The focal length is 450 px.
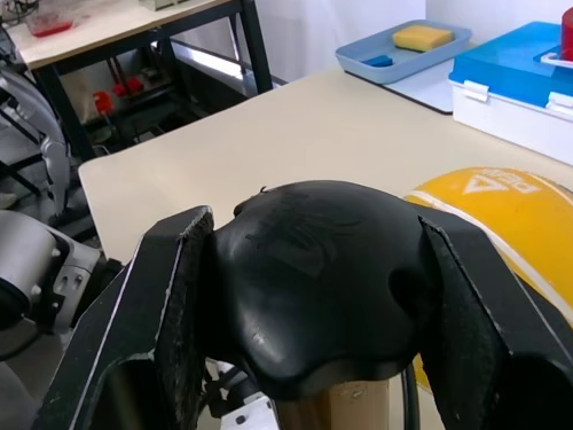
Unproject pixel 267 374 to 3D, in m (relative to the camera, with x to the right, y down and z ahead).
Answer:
(-0.003, 0.023, 0.067)

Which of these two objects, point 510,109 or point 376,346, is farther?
point 510,109

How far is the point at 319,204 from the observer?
0.08m

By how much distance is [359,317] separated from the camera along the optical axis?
6.9 centimetres

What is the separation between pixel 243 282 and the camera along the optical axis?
7.4 cm

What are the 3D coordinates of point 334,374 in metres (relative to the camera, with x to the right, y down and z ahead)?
(0.007, 0.023, 0.067)

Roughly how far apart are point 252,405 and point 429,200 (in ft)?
0.57

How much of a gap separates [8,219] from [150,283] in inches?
12.01

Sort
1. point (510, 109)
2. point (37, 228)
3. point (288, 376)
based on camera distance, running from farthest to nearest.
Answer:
point (510, 109) > point (37, 228) > point (288, 376)

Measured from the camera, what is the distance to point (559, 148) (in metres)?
0.54

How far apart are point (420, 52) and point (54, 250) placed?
0.76 m

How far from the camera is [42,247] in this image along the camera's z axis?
0.32 m

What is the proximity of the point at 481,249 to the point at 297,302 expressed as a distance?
0.101ft

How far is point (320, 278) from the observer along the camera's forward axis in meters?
0.07

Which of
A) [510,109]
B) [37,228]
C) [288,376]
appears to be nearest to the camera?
[288,376]

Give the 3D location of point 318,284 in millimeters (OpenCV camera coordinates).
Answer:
(5, 11, 71)

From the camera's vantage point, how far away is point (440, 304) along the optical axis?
0.08 meters

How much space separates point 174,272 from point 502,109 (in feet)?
2.01

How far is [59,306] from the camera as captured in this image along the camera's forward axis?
312 millimetres

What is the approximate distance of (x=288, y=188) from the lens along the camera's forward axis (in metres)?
0.09

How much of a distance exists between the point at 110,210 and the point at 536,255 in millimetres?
566

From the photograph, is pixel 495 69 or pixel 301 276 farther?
pixel 495 69

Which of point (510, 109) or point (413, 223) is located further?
point (510, 109)
